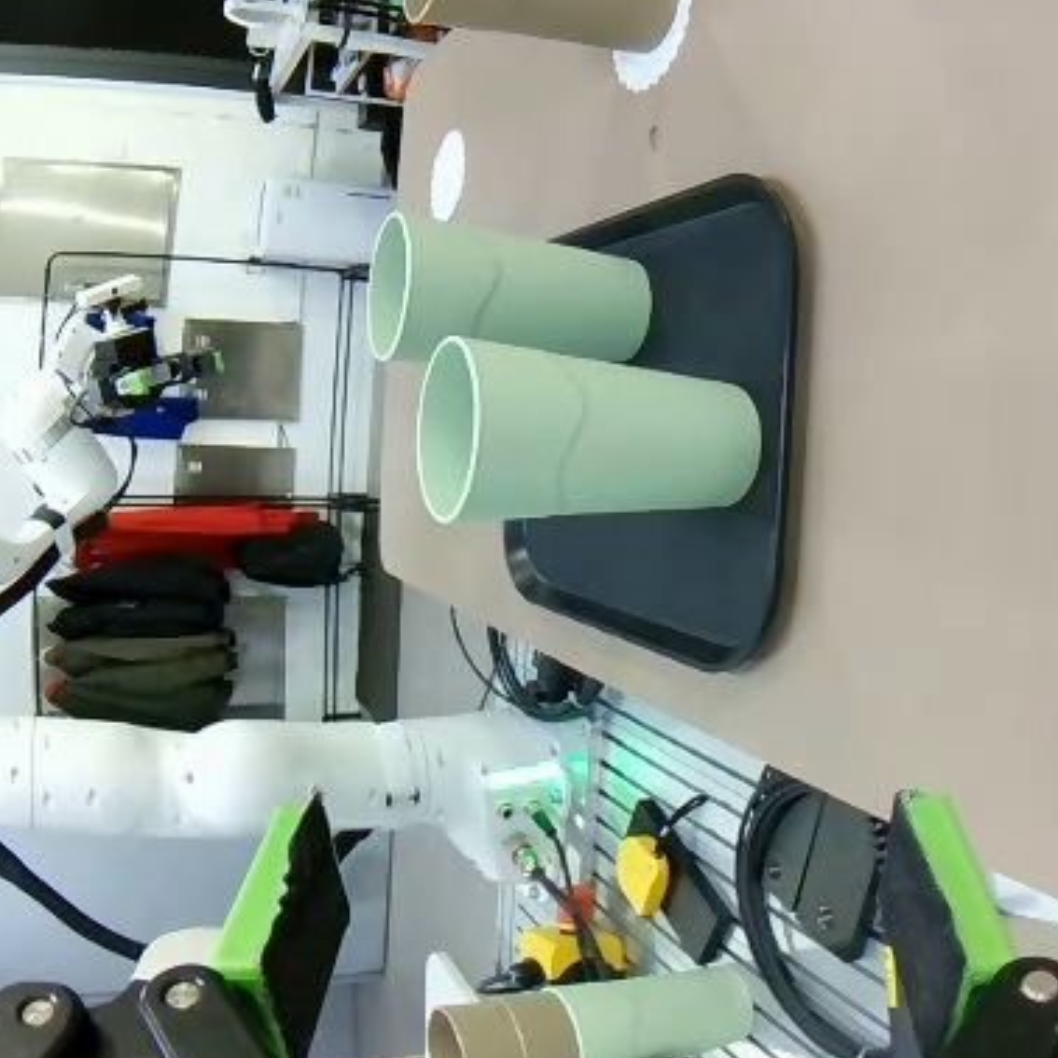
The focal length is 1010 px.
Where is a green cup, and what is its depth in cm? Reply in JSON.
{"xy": [530, 432], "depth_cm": 44.2}
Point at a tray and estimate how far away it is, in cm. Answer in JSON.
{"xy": [678, 583], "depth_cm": 58.3}
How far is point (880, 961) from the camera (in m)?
0.623
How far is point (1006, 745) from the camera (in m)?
0.367
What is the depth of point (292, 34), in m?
2.838
